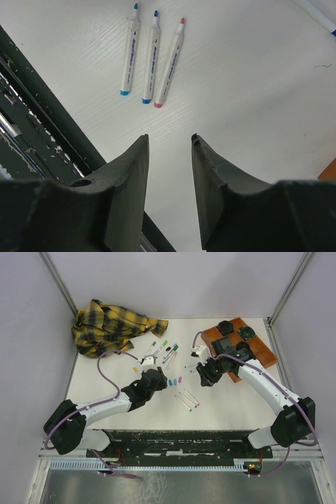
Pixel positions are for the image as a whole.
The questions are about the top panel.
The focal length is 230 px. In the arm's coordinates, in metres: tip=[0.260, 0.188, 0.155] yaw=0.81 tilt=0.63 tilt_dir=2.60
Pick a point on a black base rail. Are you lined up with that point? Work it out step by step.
Black base rail: pixel (21, 117)
Going straight down, the gripper lands at: (189, 94)
Error right in the image ≈ -0.251 m
Error up in the image ≈ -0.042 m
Image right, in the arm's axes = (cos(yaw), sin(yaw)) = (cos(0.81), sin(0.81)) = (0.689, 0.724)
Image up, in the arm's axes = (-sin(yaw), cos(yaw)) = (-0.724, 0.689)
Move = error right × image right + error up × image up = -0.251 × (0.689, 0.724) + (-0.042) × (-0.724, 0.689) = (-0.143, -0.211) m
Target = tip + move = (0.260, 0.188) + (-0.143, -0.211) = (0.117, -0.023) m
Distance to move = √((-0.143)² + (-0.211)²) = 0.255 m
Lined up (within 0.02 m)? 0.255 ≥ 0.02, so no
